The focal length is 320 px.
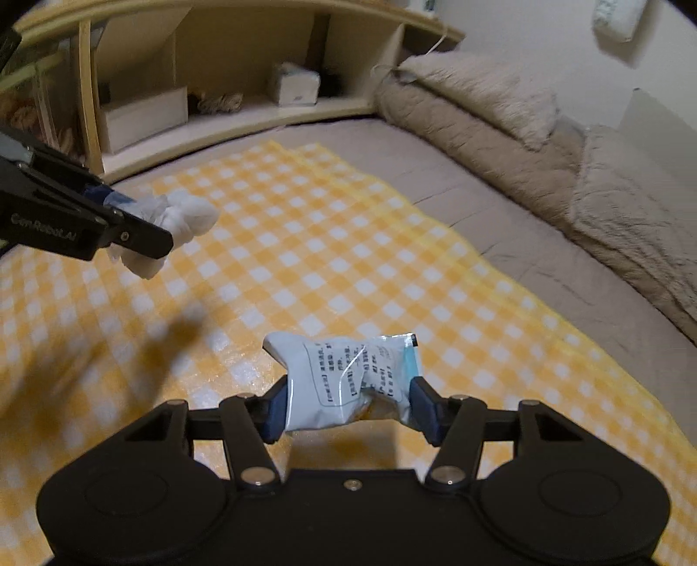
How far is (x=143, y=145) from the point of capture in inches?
16.53

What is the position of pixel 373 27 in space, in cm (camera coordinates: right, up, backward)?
(4.2, 71.8, -61.8)

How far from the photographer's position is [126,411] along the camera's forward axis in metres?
0.20

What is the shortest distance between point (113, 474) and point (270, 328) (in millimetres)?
249

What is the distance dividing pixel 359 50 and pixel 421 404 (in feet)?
3.02

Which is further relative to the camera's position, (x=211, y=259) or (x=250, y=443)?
(x=211, y=259)

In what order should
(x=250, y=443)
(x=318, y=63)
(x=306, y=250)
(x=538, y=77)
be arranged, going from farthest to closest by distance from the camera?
1. (x=318, y=63)
2. (x=538, y=77)
3. (x=306, y=250)
4. (x=250, y=443)

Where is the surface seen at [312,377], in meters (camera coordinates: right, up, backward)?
(-0.018, -0.030, -0.125)

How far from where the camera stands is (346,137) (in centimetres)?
60.8

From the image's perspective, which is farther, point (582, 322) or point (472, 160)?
point (472, 160)

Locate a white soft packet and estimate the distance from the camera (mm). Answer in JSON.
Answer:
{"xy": [349, 381], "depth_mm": 129}

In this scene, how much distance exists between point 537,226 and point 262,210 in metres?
0.51

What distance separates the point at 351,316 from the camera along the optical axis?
1.065 feet

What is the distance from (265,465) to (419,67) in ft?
2.75

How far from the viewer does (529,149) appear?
59.0 centimetres

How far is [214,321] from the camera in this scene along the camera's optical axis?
0.28m

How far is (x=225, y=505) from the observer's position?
0.149ft

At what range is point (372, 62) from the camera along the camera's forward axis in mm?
681
